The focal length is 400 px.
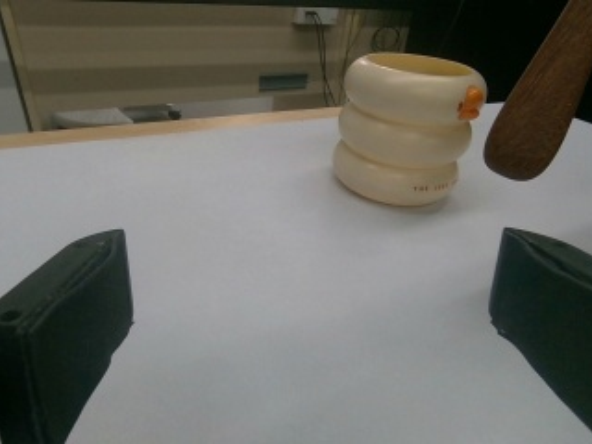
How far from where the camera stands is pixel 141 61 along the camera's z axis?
129.3 centimetres

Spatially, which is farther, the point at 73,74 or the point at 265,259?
the point at 73,74

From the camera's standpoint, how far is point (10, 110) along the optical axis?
113.8 centimetres

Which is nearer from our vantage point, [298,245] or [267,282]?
[267,282]

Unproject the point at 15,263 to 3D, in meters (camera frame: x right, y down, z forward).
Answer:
(-0.160, 0.024, 0.216)

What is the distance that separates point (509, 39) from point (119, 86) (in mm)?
1178

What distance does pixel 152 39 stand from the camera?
127.4cm

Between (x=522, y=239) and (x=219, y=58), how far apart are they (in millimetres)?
1492

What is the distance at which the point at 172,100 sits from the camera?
1.416 meters

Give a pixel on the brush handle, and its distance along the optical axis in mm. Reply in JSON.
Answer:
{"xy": [542, 91], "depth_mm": 187}

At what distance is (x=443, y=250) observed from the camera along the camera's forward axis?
0.901 ft

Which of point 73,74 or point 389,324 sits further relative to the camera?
point 73,74

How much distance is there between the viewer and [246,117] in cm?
51.8

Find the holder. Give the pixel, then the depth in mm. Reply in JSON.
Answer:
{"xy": [409, 130], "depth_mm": 287}

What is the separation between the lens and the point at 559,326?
0.247ft

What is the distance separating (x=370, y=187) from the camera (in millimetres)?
313

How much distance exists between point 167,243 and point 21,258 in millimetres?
83

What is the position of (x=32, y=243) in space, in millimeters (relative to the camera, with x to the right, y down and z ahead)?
(-162, 13, 233)

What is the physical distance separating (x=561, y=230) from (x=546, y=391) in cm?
16.9
